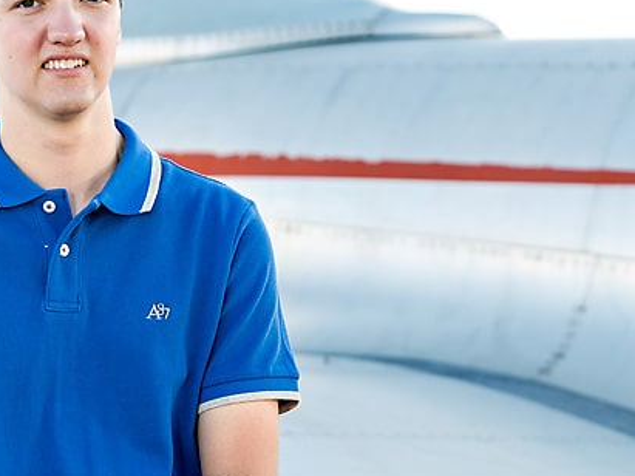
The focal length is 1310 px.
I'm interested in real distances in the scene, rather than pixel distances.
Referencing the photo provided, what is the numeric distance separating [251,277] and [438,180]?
3.39 metres

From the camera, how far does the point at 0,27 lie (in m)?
1.49

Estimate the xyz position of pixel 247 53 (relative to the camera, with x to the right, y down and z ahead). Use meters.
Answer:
(-0.32, -0.85, 6.03)

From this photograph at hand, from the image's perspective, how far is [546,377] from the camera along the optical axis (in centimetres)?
455

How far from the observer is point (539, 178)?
4.65 metres

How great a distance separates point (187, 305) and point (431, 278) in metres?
3.44

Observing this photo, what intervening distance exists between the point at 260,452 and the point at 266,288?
194 millimetres

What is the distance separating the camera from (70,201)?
5.01 ft

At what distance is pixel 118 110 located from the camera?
20.0ft

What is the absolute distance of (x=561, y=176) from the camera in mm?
4605

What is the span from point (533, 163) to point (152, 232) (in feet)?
10.9

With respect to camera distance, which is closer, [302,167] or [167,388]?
[167,388]

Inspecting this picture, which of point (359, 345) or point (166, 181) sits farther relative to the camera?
point (359, 345)

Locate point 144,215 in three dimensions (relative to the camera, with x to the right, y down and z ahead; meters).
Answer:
(-0.20, -0.03, 1.52)

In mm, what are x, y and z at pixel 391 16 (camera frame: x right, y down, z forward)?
(332, -1006, 6037)

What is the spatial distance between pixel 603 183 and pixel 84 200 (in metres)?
3.20

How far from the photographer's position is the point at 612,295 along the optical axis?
443cm

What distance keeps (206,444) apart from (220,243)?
0.24 m

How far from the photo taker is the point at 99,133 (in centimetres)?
157

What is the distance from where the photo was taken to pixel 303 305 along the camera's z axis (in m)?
5.22
